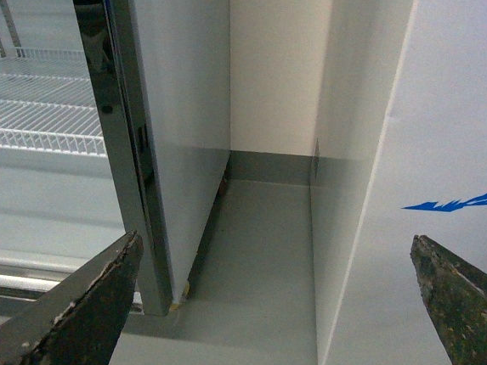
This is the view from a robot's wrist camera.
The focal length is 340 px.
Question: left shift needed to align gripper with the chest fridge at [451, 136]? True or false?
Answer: False

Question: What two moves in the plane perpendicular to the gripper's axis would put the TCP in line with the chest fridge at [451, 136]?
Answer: 16.3 cm to the right, then 4.4 cm down

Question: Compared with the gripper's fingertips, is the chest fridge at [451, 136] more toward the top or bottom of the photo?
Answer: Top

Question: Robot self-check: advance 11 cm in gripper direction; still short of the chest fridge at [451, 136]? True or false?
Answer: True

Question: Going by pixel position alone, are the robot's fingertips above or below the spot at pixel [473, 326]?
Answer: Above

